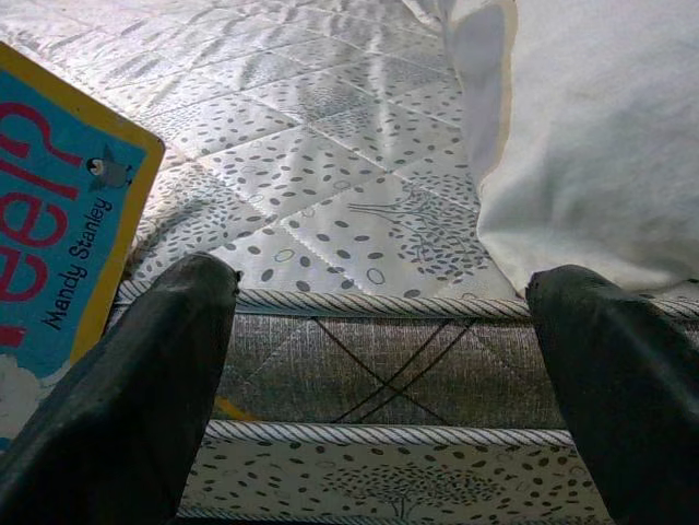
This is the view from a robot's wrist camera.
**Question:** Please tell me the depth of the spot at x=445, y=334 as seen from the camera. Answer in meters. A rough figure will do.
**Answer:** I'd say 0.21 m.

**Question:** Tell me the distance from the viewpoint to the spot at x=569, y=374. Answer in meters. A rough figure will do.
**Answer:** Its depth is about 0.09 m.

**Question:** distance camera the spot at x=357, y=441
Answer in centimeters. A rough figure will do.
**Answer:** The depth is 23 cm.

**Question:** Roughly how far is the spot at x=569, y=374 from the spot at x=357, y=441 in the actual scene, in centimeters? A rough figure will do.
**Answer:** Around 17 cm.

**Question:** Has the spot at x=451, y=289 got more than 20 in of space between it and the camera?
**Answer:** nope

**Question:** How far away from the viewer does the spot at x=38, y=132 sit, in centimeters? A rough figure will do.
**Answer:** Approximately 21 cm.

